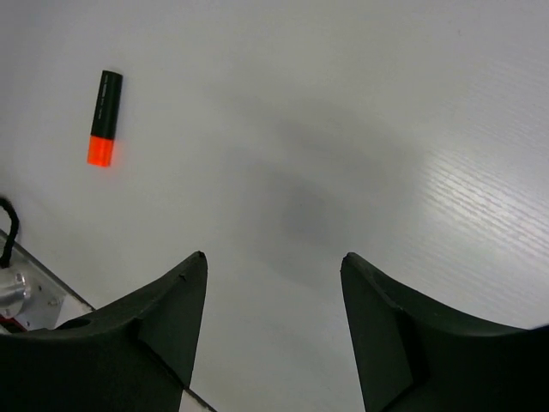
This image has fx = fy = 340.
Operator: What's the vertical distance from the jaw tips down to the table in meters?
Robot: 0.164 m
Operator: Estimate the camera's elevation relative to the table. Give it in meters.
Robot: 0.300 m
